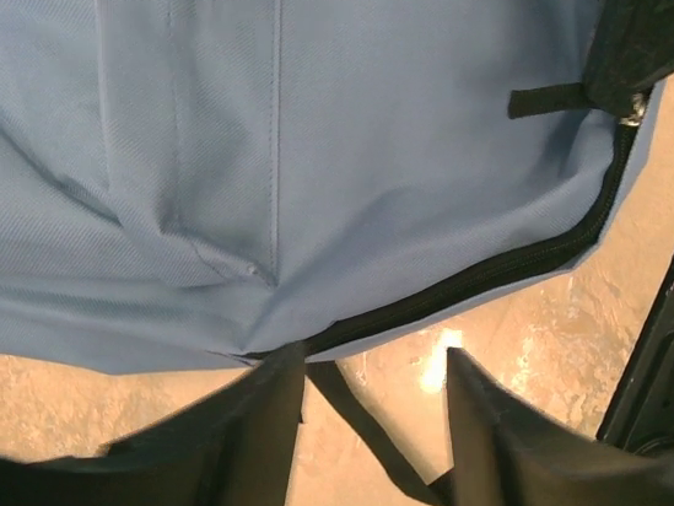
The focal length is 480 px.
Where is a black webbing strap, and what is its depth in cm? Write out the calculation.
Pixel: (562, 97)
Edge pixels: (509, 105), (586, 95)
Size in pixels = √((586 − 509)² + (105 − 95)²) = 78 px
Real size ≈ 2.6 cm
Distance = focal length × real size ÷ size in pixels = 480 × 2.6 ÷ 78 = 16.0 cm
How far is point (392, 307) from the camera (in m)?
0.209
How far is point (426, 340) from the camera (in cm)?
32.6
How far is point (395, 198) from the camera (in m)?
0.215
